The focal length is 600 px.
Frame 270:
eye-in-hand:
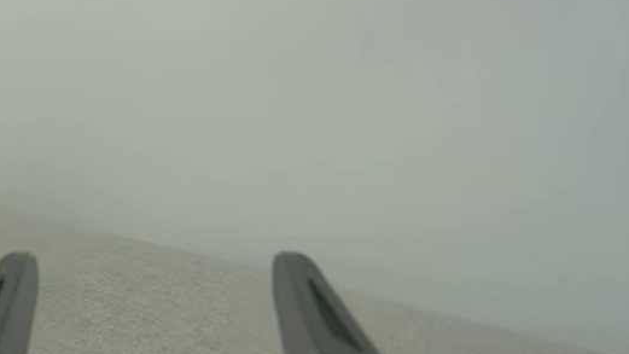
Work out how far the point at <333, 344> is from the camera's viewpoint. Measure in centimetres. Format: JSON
{"answer_cm": 8}
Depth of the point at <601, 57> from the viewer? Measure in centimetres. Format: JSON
{"answer_cm": 45}
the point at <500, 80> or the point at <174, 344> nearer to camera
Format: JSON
{"answer": "point at <174, 344>"}
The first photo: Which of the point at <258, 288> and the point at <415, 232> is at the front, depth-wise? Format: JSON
{"answer": "point at <258, 288>"}
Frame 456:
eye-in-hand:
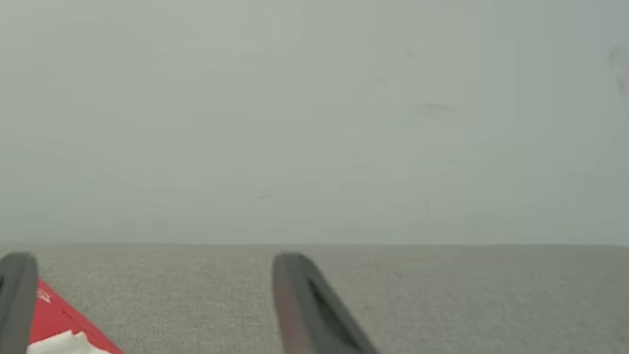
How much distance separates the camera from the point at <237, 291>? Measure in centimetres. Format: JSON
{"answer_cm": 40}
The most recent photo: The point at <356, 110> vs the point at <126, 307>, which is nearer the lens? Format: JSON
{"answer": "point at <126, 307>"}
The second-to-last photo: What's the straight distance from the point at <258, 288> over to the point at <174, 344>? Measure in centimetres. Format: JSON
{"answer_cm": 10}
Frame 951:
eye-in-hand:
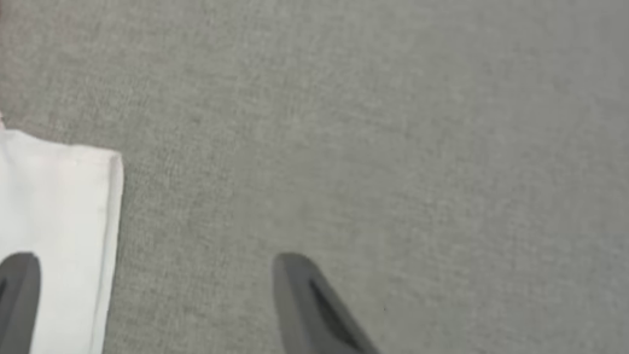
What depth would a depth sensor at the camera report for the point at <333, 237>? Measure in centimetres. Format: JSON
{"answer_cm": 22}
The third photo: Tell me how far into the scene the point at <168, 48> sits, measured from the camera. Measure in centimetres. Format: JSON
{"answer_cm": 23}
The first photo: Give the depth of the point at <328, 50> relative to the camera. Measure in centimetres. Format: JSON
{"answer_cm": 49}
